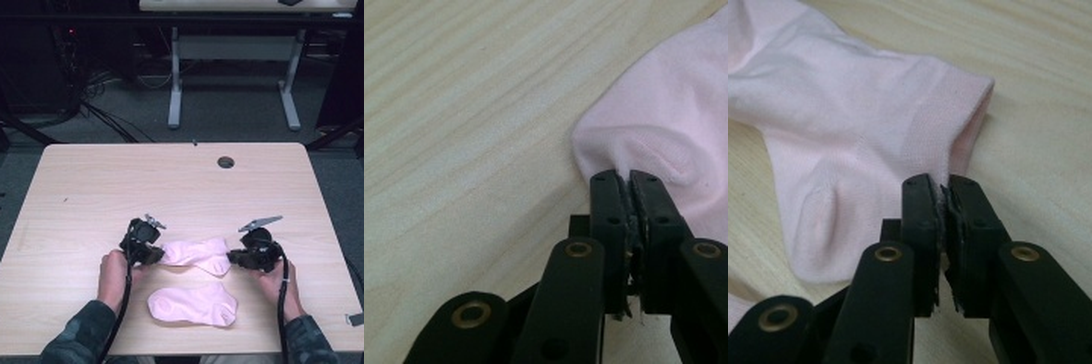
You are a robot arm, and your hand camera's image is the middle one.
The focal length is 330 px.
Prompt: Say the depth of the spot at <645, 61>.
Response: Around 111mm.

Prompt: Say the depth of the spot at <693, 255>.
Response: Around 65mm.

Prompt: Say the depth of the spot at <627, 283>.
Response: Around 75mm.

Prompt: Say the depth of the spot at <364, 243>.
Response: Around 121mm.

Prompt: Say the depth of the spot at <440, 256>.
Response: Around 117mm.

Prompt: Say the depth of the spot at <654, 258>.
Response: Around 73mm.

